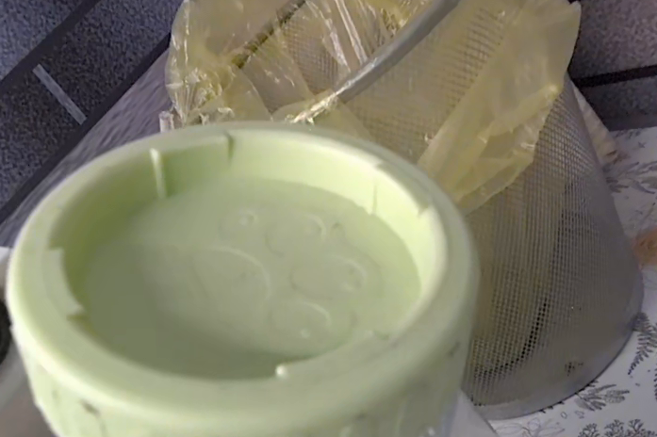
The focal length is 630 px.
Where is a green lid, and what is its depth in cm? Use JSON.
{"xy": [242, 273], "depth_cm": 11.5}
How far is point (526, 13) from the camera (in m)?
0.307
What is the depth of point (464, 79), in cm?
30.5
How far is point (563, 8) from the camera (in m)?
0.320
